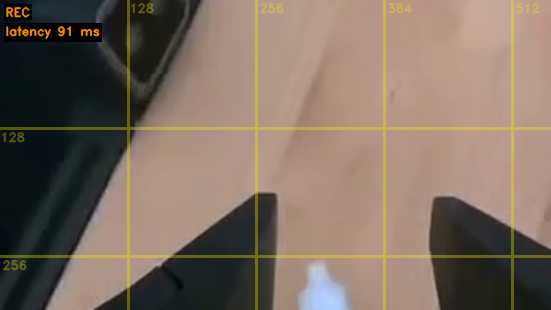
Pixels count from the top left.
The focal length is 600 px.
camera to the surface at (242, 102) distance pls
~228 millimetres.
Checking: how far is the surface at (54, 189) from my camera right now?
~224 millimetres.
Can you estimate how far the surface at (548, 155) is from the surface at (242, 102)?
~113 millimetres.
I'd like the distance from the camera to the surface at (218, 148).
~223 millimetres.
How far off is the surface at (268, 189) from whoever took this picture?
~215 millimetres.
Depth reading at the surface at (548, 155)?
~206 millimetres.
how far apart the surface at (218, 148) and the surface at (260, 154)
~16 millimetres.
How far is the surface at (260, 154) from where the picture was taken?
~220 millimetres.
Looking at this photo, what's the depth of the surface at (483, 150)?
~210 millimetres.
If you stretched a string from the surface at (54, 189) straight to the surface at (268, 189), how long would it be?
~79 millimetres.
